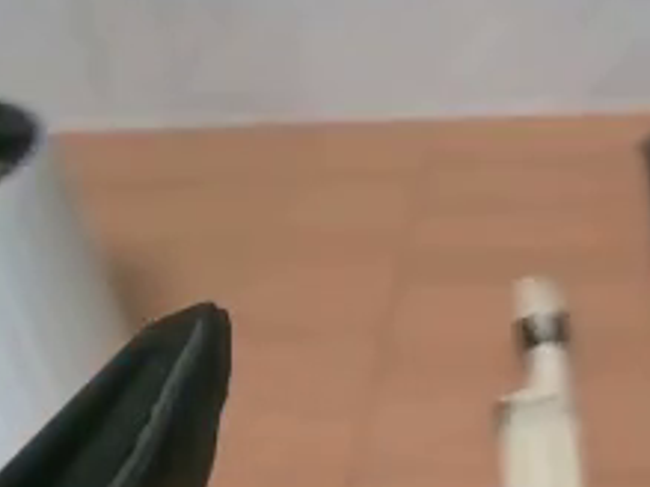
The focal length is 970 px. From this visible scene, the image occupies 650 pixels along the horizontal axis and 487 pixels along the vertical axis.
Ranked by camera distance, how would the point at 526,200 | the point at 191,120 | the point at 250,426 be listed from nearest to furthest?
the point at 250,426 < the point at 526,200 < the point at 191,120

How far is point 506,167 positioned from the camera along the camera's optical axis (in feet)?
2.65

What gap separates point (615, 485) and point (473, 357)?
13.8 centimetres

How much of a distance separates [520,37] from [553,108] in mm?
76

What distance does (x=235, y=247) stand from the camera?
0.76 meters

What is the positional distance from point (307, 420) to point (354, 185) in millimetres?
282

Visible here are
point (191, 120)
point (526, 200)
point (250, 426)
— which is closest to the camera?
point (250, 426)

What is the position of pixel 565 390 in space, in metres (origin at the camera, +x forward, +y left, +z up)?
(0.538, -0.136, -0.084)

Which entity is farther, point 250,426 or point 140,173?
point 140,173

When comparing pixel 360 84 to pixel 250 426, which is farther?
pixel 360 84

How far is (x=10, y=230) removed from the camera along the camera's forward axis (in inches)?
18.28

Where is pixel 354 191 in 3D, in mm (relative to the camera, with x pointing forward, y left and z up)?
(807, -26, 41)

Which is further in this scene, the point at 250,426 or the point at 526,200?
the point at 526,200

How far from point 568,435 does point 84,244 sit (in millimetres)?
267

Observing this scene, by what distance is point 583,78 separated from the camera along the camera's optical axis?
34.63 inches

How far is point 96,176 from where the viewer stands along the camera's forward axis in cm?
90.0

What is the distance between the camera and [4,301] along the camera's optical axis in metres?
0.47

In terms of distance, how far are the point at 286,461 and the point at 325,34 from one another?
47.7cm

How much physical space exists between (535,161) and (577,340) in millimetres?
248

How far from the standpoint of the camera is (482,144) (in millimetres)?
851

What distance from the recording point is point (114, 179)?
89.1 centimetres

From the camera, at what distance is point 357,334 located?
64.0cm

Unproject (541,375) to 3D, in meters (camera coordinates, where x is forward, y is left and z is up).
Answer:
(0.549, -0.125, -0.076)
